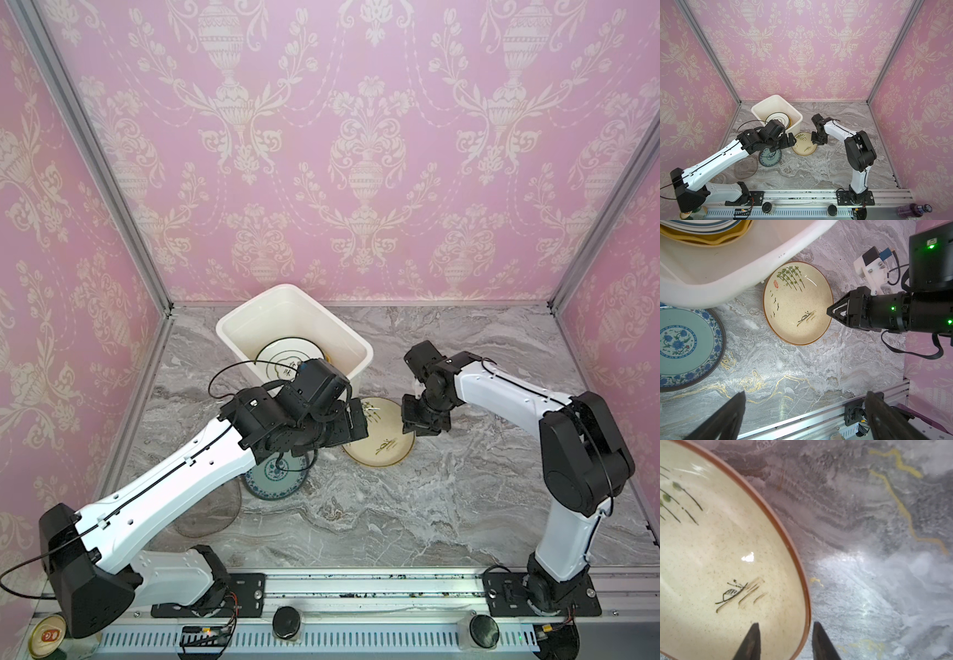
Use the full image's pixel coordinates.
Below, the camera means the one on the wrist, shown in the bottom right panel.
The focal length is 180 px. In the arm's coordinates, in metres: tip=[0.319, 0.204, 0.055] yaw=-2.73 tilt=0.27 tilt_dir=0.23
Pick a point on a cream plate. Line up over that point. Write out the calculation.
Cream plate: at (681, 541)
Where the gripper would land: (791, 603)
Offset right in the picture ≈ -0.090 m
Offset up in the picture ≈ 0.023 m
Picture right, in the arm's axes = (cos(yaw), sin(yaw)) = (cos(-2.73), sin(-2.73)) = (-0.916, -0.400)
Picture up, in the arm's axes = (-sin(yaw), cos(yaw)) = (0.400, -0.916)
Move = offset right × picture right + offset up × picture up = -0.090 × (-0.916, -0.400) + 0.023 × (0.400, -0.916) = (0.092, 0.015) m
Goal = tip + move = (0.319, 0.204) + (0.092, 0.015) = (0.411, 0.219) m
Length of the move = √(0.092² + 0.015²) = 0.093 m
Lined up already (within 0.02 m)? 0.093 ≥ 0.02, so no
